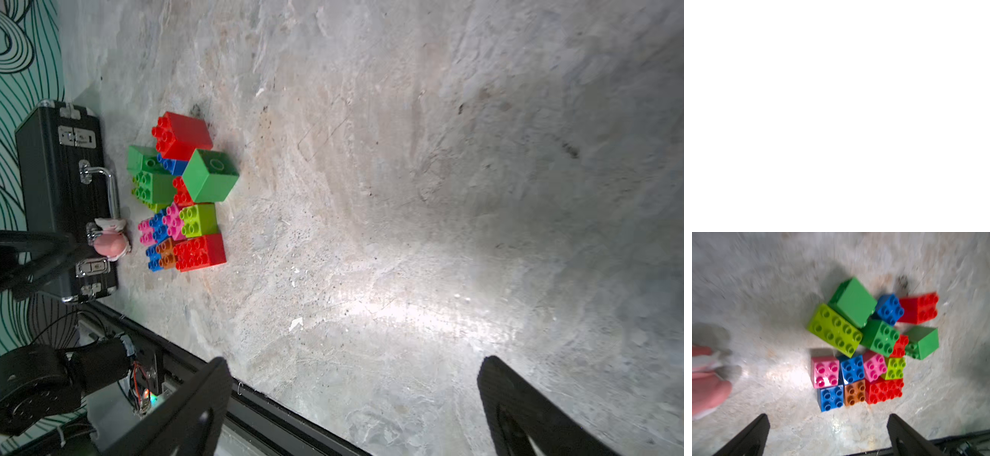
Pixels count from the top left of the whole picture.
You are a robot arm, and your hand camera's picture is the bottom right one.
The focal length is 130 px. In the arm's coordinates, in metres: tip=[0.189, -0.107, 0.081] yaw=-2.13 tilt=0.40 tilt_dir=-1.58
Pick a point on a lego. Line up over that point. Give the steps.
Lego: pixel (853, 369)
Where the gripper would land: (810, 377)
Offset right in the picture: about 0.056 m
Offset up in the picture: about 0.003 m
Picture right, in the arm's axes = (cos(yaw), sin(yaw)) = (cos(-2.13), sin(-2.13)) = (-0.531, -0.848)
Picture up, in the arm's axes = (-sin(yaw), cos(yaw)) = (0.848, -0.531)
Move = offset right * picture right + offset up * picture up = 0.056 * (-0.531, -0.848) + 0.003 * (0.848, -0.531) = (-0.027, -0.049) m
Goal = tip + move = (0.189, -0.107) + (-0.027, -0.049) = (0.162, -0.156) m
Distance to move = sqrt((-0.027)^2 + (-0.049)^2) = 0.056 m
Lined up before moving (within 0.02 m)? 0.056 >= 0.02, so no
